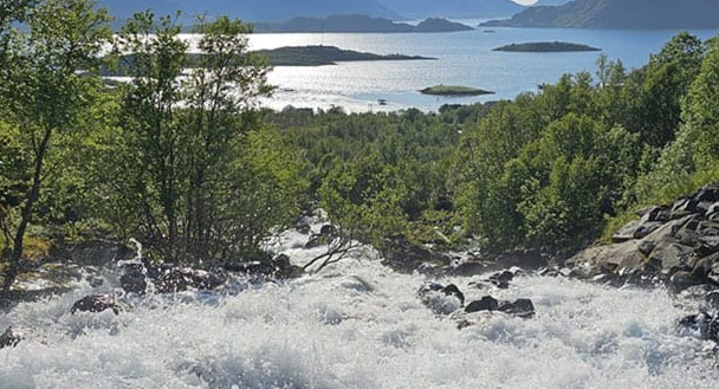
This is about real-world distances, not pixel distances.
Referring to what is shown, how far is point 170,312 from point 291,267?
15046 millimetres

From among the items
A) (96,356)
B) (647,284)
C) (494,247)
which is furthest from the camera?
(494,247)

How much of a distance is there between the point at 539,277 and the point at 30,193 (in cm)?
2189

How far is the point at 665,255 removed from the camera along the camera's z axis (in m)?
26.9

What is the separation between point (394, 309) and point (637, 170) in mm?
37145

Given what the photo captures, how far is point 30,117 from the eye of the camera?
24.3 meters

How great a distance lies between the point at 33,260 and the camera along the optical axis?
2915cm

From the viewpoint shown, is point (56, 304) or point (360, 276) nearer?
point (56, 304)

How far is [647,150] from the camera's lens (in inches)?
2074

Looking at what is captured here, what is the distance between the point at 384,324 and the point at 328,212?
655 inches

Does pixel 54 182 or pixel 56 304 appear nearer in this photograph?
pixel 56 304

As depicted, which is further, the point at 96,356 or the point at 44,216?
the point at 44,216

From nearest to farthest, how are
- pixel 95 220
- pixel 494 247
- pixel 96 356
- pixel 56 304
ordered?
pixel 96 356
pixel 56 304
pixel 95 220
pixel 494 247

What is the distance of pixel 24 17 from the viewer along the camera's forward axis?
78.7 feet

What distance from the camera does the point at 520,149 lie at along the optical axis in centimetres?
6408

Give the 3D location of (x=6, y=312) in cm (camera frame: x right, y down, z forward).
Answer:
(-1081, 363, 2153)

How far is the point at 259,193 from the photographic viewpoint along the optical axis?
3423 centimetres

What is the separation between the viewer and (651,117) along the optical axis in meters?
65.3

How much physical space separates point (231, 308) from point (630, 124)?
2126 inches

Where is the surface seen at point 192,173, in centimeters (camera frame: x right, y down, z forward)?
(-764, -97, 3181)

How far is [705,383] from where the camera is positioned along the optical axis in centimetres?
1687

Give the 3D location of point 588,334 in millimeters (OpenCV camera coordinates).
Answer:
(7040, 4288, 20745)

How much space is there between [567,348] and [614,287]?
855 centimetres
